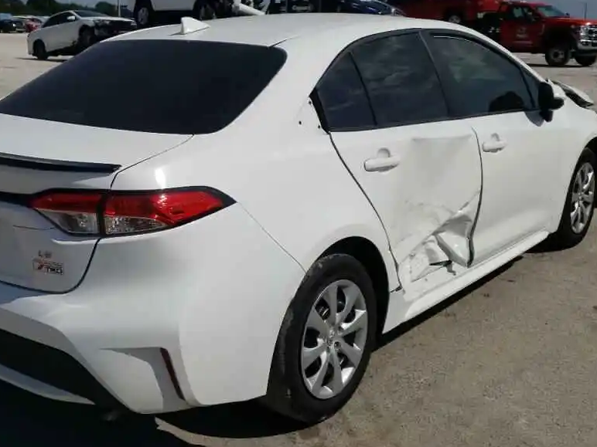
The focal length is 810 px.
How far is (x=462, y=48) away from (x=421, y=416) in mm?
2126

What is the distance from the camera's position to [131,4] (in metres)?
26.1

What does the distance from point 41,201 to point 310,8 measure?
22.5m

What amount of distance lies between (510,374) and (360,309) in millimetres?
916

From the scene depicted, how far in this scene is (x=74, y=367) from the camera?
8.88 feet

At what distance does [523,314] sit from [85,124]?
274 cm

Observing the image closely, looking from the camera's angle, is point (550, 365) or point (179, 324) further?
point (550, 365)

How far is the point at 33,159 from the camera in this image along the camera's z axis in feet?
9.12

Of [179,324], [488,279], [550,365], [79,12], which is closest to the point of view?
[179,324]

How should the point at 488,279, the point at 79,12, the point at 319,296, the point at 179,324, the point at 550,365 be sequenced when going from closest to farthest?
the point at 179,324 < the point at 319,296 < the point at 550,365 < the point at 488,279 < the point at 79,12

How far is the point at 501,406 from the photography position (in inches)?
143

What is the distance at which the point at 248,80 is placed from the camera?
3.33 metres

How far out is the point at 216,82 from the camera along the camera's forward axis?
3359mm

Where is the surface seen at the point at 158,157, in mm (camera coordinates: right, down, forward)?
(-486, -231, 2780)

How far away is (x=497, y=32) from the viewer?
2668cm

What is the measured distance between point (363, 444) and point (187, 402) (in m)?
0.83

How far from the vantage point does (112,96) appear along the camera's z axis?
3.44 m

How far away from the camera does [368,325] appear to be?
3.55 m

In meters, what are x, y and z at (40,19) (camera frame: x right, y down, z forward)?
(-21.69, -17.21, 66.68)

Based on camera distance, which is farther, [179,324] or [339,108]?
[339,108]

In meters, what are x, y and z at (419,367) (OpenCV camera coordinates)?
(0.58, 0.69, 3.98)

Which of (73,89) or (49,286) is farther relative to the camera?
(73,89)

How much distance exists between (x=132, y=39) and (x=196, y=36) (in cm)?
38
